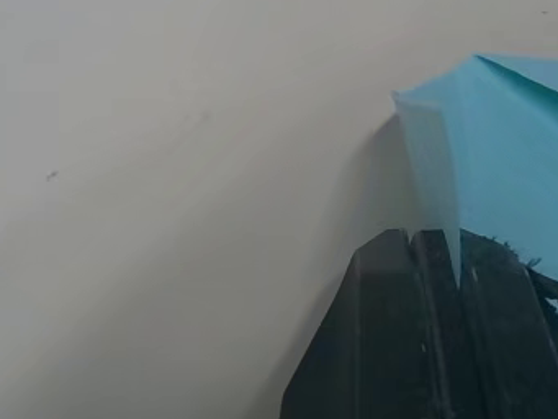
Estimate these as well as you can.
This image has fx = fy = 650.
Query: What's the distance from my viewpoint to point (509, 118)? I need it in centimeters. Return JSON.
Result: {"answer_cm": 11.0}
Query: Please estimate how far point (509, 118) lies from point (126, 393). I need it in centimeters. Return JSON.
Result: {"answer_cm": 7.6}
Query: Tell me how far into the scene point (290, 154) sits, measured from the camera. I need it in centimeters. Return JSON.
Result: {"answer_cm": 11.4}
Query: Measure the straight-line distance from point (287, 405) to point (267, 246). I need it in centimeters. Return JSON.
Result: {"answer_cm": 4.0}
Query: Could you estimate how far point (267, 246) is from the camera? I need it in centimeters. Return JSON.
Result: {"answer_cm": 10.3}
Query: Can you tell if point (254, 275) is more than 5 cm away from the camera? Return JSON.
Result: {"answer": true}
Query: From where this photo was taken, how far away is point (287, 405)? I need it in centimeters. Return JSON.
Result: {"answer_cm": 6.6}
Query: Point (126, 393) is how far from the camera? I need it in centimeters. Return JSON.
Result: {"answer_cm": 9.1}
